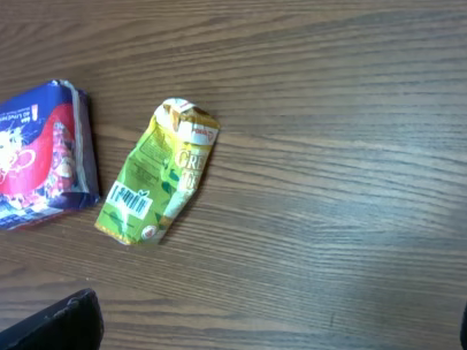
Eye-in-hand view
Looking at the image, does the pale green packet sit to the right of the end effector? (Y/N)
N
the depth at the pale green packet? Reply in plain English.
Along the camera's viewing axis, the pale green packet is 33.1 cm out.
